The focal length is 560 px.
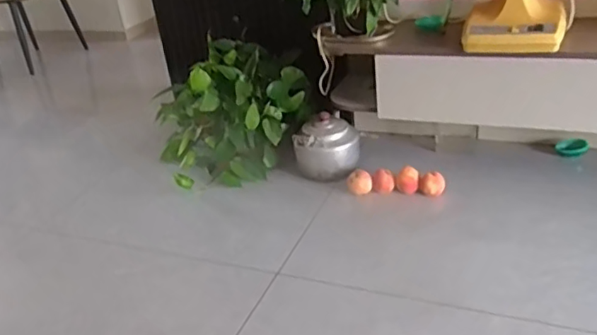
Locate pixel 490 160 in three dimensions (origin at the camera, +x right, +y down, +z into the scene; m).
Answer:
(0.562, -0.020, 1.648)

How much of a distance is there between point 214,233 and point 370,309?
55.8 centimetres

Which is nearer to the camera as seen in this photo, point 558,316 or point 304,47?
point 558,316

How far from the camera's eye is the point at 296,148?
1.661 m

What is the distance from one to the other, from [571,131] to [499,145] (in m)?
0.198

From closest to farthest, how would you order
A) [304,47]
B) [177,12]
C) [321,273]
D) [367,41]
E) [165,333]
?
1. [165,333]
2. [321,273]
3. [367,41]
4. [304,47]
5. [177,12]

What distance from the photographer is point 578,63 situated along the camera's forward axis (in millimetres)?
1466

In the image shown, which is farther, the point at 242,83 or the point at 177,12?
the point at 177,12

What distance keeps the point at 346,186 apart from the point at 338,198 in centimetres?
4.2

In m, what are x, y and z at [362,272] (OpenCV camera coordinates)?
(0.153, 0.251, 1.343)

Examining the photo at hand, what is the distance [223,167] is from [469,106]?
768mm

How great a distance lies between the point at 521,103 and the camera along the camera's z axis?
158.0cm

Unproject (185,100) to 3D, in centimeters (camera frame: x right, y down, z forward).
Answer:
(-36.4, -21.6, 181.8)

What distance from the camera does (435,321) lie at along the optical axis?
1124 millimetres

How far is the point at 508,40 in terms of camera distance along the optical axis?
1.348 m

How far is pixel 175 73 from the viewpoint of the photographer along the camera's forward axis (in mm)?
2162

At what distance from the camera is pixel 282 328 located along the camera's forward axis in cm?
118.7

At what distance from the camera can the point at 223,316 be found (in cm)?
123.4

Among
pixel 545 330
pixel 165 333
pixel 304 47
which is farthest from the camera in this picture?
pixel 304 47

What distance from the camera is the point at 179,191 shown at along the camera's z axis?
1773mm

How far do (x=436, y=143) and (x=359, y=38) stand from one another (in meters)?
0.451

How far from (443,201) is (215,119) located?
2.393ft

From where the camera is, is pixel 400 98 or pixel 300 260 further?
pixel 400 98
